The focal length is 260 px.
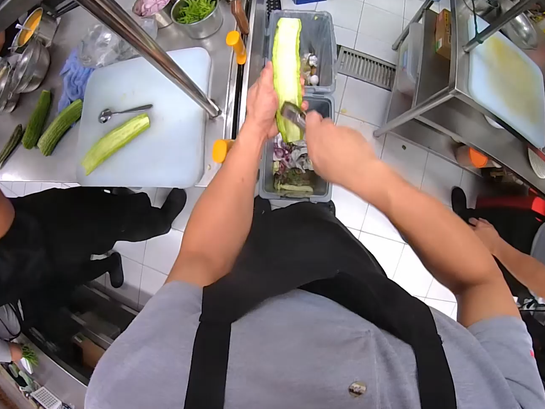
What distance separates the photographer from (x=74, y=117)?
0.571 m

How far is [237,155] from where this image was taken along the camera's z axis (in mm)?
395

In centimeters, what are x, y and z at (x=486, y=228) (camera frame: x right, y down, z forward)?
(63.9, 7.5, 57.6)

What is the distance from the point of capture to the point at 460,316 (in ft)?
0.750

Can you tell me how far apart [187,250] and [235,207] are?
0.094 m

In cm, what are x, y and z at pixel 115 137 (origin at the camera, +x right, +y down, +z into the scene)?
(-38.3, -16.1, 53.3)

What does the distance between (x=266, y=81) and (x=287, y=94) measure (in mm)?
47

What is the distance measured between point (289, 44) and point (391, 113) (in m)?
1.092

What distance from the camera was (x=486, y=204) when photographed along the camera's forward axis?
1.243m

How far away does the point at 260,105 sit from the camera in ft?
1.259

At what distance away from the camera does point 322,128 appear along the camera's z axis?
1.137 ft

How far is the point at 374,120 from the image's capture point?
1313 mm

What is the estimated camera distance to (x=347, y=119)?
1.361 m

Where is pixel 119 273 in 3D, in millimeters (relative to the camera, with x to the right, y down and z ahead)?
(-1014, 459, 1456)

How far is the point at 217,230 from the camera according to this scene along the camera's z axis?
1.189 feet
